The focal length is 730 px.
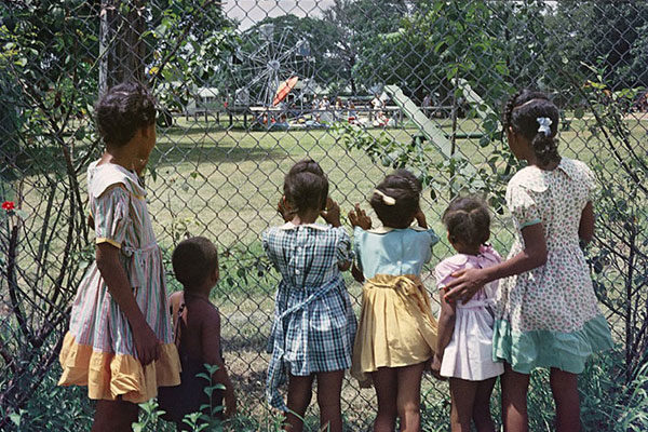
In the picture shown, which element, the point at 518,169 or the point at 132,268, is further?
the point at 518,169

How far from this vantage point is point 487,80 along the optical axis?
3.07 m

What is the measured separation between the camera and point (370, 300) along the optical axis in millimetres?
2752

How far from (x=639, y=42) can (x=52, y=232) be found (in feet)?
8.95

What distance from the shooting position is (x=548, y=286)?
2596 mm

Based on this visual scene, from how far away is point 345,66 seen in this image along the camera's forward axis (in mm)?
2785

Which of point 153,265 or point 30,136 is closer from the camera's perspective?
point 153,265

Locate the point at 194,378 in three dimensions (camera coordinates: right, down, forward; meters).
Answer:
(-0.48, 0.60, 2.71)

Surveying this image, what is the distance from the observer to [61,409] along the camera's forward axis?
285 cm

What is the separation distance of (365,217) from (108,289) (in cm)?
101

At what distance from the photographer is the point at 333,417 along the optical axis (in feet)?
9.04

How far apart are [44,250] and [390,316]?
170cm

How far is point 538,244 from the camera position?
8.26 feet

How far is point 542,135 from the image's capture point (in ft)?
8.39

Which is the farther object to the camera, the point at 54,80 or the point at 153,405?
the point at 54,80

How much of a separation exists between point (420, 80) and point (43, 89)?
156cm

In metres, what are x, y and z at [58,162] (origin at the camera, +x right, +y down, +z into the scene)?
(-1.10, -0.22, 3.03)

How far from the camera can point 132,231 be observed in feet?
7.96

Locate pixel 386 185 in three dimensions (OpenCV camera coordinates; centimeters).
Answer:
(23, -12, 276)

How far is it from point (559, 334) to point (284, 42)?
1557 mm

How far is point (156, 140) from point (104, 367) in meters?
0.83
